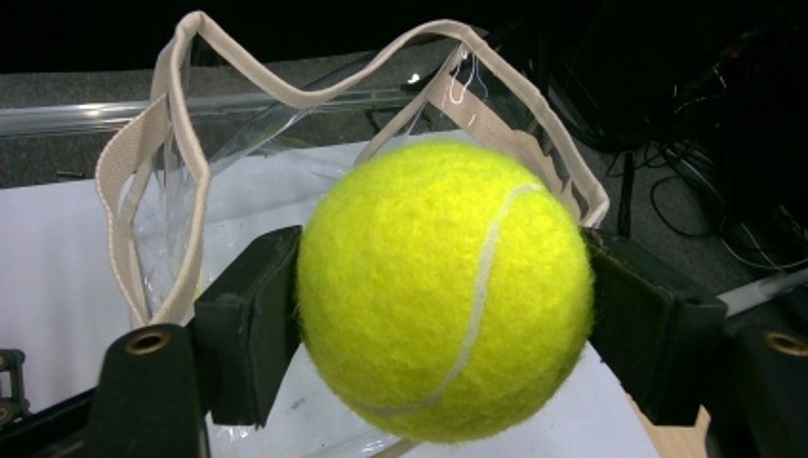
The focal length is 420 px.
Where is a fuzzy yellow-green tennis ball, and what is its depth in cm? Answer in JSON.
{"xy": [444, 291], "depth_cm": 6.9}
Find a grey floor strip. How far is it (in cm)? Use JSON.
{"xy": [86, 90], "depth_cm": 110.0}
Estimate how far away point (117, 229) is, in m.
0.170
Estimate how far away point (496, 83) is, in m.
0.310
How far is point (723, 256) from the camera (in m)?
1.415
